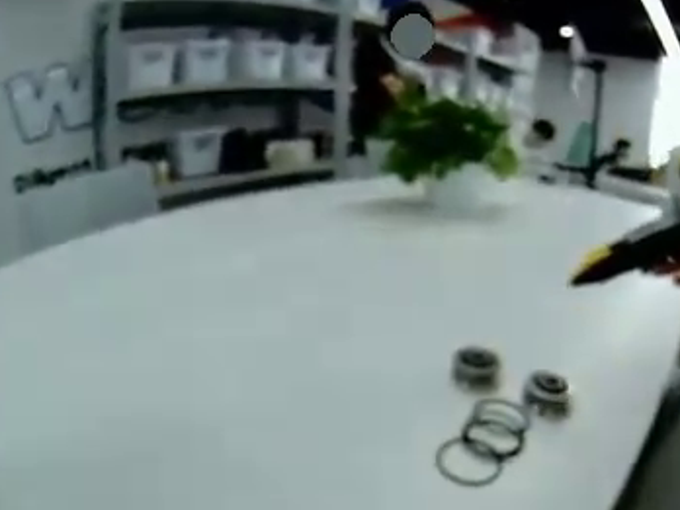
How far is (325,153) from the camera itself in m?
3.103

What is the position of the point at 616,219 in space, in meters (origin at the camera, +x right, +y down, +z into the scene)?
(0.822, -0.150, 1.061)

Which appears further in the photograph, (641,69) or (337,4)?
(641,69)

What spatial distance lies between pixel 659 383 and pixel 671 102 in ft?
17.152

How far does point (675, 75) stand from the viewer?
346.1 centimetres

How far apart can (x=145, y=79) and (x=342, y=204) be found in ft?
5.108

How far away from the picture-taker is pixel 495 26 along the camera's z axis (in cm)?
370.6

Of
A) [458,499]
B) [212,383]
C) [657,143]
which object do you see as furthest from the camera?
[657,143]

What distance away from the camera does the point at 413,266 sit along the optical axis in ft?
1.984

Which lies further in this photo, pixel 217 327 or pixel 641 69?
pixel 641 69

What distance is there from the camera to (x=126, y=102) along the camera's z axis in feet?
6.429

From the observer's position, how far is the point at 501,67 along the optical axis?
12.531ft

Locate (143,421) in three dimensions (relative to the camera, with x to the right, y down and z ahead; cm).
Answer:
(-16.3, 12.3, 28.9)

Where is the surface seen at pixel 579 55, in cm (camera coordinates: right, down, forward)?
(123.4, -119.1, 184.0)

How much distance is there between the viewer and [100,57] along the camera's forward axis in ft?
6.348

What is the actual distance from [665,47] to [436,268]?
541.3 cm

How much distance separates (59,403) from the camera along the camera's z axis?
31.1 cm

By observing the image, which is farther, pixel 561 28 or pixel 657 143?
pixel 561 28

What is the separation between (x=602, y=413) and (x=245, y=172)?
92.84 inches

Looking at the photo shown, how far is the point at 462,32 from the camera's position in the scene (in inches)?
128.56

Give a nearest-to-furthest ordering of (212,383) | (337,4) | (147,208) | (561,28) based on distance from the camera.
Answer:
(212,383)
(147,208)
(337,4)
(561,28)

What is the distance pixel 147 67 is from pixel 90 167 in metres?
0.731

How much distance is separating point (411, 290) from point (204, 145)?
217.6 cm
